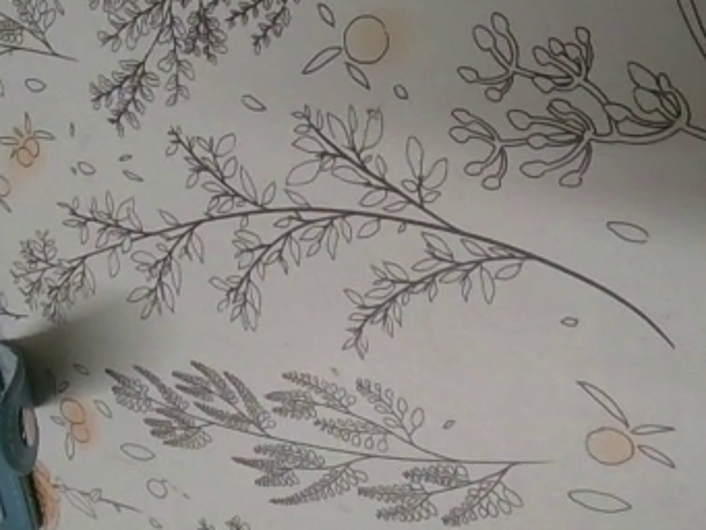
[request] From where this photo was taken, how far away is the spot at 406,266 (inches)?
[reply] Approx. 6.5 inches
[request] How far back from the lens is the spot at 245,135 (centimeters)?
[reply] Approx. 17.2 centimeters
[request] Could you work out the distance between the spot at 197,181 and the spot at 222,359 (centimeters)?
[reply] Approx. 4.3 centimeters
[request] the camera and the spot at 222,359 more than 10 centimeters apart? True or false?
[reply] True
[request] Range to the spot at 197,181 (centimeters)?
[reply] Approx. 18.0 centimeters
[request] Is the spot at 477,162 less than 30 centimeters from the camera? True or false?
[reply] True
